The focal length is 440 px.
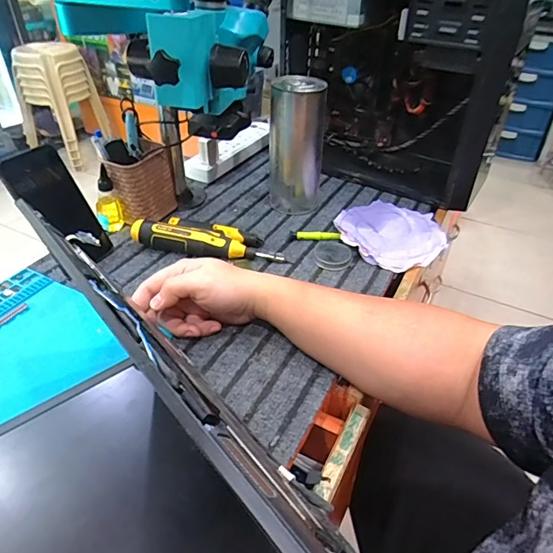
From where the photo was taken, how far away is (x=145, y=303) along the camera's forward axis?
471mm

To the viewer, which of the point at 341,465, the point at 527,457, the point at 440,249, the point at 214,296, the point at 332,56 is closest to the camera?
the point at 527,457

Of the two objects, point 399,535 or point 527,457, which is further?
point 399,535

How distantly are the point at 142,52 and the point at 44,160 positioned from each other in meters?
0.189

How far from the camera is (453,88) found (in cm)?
75.1

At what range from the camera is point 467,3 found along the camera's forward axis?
59.5 cm

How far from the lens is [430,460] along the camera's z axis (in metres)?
0.556

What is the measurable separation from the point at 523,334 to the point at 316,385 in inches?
8.01

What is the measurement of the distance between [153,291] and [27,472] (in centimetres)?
19.4

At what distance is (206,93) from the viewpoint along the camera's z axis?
57.4 cm

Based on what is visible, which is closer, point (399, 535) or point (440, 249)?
point (399, 535)

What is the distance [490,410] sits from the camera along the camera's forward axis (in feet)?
1.212

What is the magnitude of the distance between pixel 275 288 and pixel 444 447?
0.304m

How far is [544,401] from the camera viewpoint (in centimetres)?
32.2

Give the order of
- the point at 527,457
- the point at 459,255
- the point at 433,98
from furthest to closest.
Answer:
the point at 459,255
the point at 433,98
the point at 527,457

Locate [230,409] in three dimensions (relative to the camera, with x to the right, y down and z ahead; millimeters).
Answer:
(-46, 132, 438)

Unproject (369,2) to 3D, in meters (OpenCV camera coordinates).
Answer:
(0.155, -0.456, 0.709)

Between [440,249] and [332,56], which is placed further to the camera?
[332,56]

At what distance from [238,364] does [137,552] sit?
0.635 ft

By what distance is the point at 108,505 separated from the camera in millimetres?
359

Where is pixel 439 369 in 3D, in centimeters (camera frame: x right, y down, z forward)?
(15.3, 8.6, 40.6)

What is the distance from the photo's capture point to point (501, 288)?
181.0 cm

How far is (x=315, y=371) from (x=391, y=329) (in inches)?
3.99
